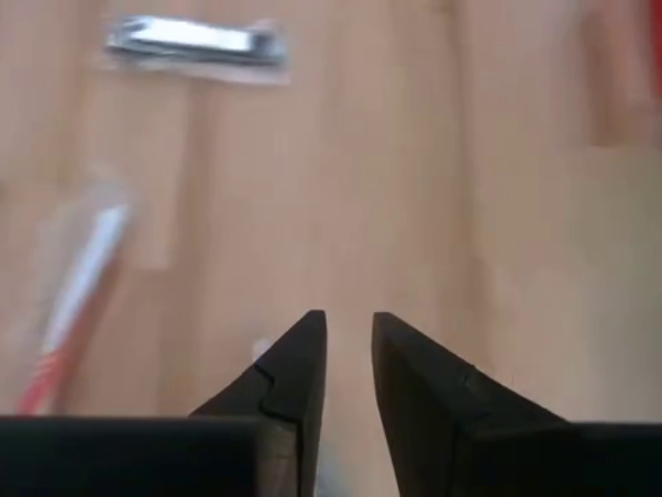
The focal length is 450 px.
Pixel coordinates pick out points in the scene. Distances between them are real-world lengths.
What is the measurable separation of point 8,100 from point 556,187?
0.261 meters

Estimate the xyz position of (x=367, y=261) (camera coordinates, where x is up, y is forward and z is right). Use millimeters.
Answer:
(-6, 201, 16)

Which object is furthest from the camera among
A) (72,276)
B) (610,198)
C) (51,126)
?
(610,198)

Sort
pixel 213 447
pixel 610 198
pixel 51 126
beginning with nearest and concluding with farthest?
1. pixel 213 447
2. pixel 51 126
3. pixel 610 198

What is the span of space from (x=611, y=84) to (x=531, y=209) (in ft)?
0.308

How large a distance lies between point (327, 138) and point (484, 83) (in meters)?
0.092

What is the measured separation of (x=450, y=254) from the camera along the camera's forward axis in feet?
0.684

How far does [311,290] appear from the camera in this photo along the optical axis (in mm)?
194

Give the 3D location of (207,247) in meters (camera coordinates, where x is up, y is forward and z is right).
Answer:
(0.000, 0.191, -0.053)

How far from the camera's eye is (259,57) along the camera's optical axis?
0.702 feet

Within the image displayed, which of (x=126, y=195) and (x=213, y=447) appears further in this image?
(x=126, y=195)

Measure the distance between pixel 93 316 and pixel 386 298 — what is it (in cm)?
12.3

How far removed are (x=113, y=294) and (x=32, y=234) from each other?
43 mm

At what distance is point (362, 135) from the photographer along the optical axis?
0.217m

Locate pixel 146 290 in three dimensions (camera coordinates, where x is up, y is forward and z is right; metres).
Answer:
(-0.017, 0.183, -0.076)

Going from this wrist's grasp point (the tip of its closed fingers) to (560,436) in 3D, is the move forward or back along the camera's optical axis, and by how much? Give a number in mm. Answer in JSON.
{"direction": "back", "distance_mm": 68}

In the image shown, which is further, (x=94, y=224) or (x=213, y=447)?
(x=94, y=224)

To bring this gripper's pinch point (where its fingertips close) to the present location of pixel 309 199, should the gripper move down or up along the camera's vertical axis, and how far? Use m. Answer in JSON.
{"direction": "up", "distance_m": 0.042}

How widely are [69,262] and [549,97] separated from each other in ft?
0.811

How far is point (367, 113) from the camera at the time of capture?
0.722ft

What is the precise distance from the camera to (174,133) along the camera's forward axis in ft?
0.661

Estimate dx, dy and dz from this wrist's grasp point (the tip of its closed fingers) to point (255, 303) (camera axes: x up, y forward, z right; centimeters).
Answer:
(-0.4, 7.9, -3.9)

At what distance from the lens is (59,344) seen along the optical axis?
0.167 meters

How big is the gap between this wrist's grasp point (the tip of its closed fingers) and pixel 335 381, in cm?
8.5

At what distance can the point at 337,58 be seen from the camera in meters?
0.225

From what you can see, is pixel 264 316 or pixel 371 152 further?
pixel 371 152

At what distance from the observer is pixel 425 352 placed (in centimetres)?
8.1
